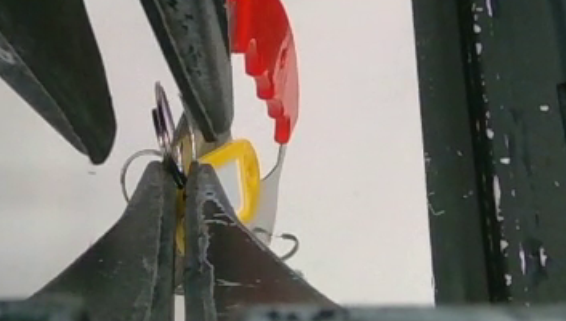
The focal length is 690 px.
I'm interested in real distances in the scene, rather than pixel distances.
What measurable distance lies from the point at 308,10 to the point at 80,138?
1.134 feet

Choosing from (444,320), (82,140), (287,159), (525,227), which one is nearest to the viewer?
(444,320)

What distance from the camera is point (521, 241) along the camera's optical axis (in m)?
0.386

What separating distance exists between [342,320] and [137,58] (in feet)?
1.417

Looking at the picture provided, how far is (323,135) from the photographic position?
0.420 metres

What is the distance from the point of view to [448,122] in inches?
16.43

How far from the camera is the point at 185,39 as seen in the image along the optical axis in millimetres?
99

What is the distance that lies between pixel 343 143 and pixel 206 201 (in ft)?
0.995

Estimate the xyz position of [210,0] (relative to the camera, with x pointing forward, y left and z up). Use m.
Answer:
(0.095, 0.010, 0.022)

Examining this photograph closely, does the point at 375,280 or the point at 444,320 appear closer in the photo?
the point at 444,320

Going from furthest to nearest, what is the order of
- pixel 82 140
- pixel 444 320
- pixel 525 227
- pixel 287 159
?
pixel 287 159
pixel 525 227
pixel 82 140
pixel 444 320

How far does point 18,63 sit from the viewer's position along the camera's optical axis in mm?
98

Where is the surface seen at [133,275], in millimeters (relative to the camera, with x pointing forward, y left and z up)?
(86, 19, -14)

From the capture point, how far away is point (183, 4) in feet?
0.302

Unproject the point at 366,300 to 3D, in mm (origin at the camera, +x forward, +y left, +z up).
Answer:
(389, -43, -75)

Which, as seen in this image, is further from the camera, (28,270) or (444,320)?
(28,270)

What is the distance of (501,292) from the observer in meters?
0.382

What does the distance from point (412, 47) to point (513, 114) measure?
7.1 cm

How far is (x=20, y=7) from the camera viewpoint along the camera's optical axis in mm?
96

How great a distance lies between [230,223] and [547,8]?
0.370 metres

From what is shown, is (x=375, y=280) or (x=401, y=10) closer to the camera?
(x=375, y=280)

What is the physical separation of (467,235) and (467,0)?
0.473 ft

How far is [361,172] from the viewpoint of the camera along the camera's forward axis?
0.411 m
